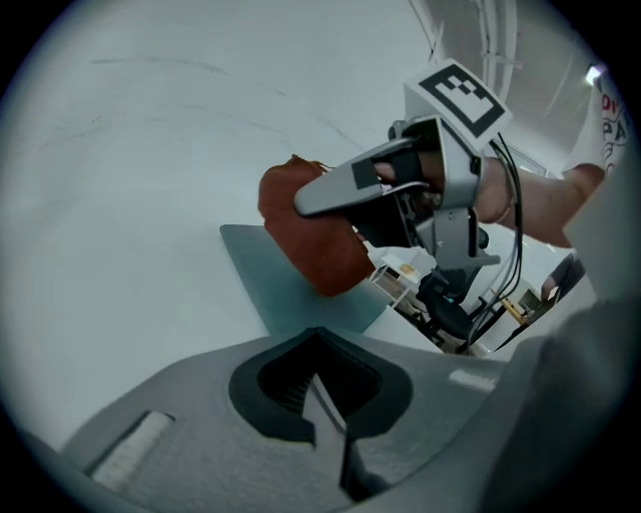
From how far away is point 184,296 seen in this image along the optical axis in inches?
4.21

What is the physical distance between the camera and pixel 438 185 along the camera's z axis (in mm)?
91

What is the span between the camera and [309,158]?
1.584 feet

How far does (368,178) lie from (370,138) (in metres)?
0.744

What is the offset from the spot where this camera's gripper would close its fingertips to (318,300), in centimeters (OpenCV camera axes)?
(-0.9, -0.5, 4.6)

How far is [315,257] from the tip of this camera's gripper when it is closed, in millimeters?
61

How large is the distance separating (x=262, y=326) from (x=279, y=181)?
134mm

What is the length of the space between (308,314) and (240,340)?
0.065 meters

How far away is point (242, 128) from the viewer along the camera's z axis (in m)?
0.299

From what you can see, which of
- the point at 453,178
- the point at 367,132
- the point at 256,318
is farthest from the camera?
the point at 367,132

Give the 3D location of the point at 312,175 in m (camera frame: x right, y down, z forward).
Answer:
(-0.007, -0.075, 0.134)

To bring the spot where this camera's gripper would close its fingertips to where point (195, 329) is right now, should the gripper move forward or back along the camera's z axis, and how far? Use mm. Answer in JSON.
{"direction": "back", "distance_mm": 19}

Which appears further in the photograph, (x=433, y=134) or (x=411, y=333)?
(x=411, y=333)

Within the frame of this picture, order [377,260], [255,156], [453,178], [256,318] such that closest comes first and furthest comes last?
1. [453,178]
2. [256,318]
3. [255,156]
4. [377,260]

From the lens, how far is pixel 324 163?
53.2cm

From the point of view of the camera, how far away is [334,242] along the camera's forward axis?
134mm

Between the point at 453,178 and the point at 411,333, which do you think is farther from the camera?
the point at 411,333

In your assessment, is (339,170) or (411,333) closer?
(339,170)

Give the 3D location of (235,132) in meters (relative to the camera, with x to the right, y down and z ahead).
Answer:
(-0.216, -0.313, 0.294)

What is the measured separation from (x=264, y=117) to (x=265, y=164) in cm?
13.6

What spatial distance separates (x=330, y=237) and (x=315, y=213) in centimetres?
2.4

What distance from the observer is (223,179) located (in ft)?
1.134

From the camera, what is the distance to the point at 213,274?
142mm

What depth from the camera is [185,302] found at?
0.103 m

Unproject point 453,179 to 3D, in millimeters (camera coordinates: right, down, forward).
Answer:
(79, -44, 67)

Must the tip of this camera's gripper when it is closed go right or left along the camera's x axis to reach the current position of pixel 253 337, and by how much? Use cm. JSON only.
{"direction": "left", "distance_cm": 6.1}

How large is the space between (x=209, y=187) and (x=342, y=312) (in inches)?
17.12
